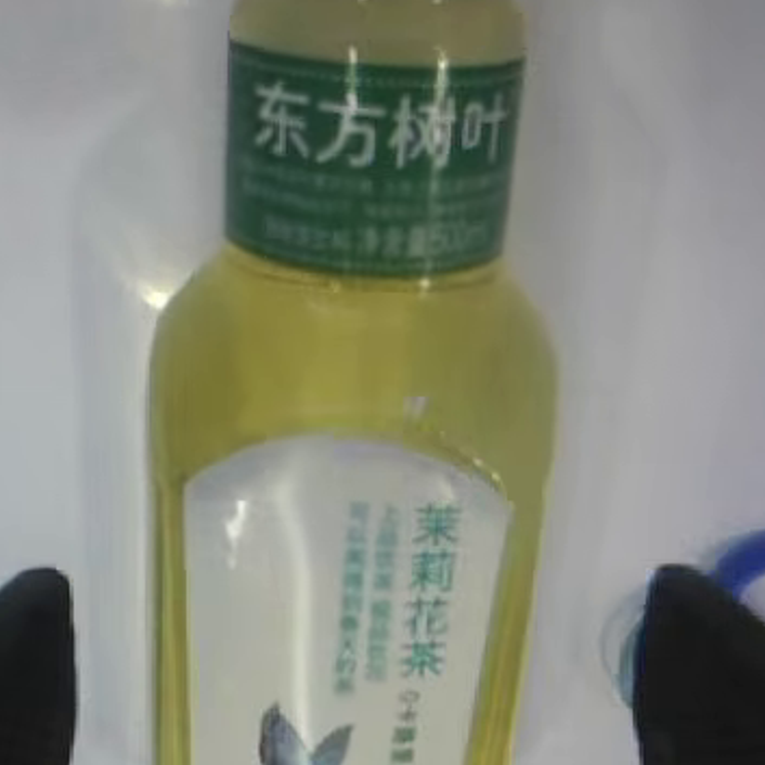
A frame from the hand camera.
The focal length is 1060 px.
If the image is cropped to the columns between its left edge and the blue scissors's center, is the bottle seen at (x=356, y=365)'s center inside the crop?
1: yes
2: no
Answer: 1
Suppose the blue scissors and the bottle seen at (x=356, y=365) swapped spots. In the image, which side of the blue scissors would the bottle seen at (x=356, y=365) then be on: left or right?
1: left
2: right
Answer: 2
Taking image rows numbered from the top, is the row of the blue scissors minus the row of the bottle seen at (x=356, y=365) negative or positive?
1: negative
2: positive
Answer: 2
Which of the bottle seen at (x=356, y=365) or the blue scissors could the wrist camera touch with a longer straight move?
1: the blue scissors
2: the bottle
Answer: 1
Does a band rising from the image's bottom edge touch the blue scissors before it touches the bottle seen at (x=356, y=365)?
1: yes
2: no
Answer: 1
